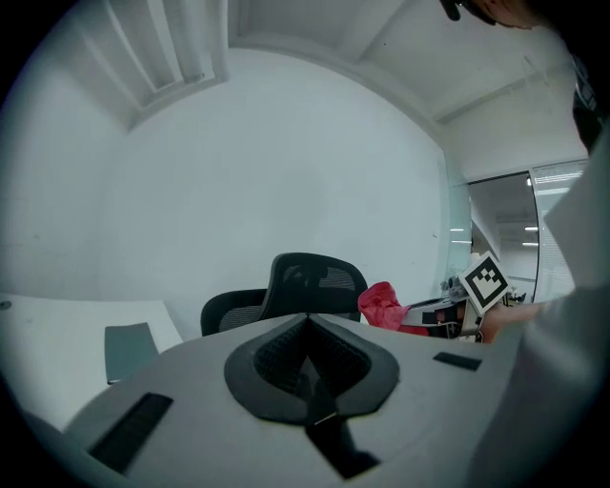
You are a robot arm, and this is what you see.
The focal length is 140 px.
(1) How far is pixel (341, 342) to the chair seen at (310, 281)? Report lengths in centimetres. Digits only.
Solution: 29.0
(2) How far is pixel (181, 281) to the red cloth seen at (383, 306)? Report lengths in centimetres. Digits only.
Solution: 75.2
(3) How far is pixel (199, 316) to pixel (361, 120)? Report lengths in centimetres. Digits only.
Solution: 151.8
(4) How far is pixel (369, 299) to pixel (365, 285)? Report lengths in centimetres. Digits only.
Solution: 20.2
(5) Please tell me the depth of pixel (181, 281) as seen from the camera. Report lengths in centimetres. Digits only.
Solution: 51.4
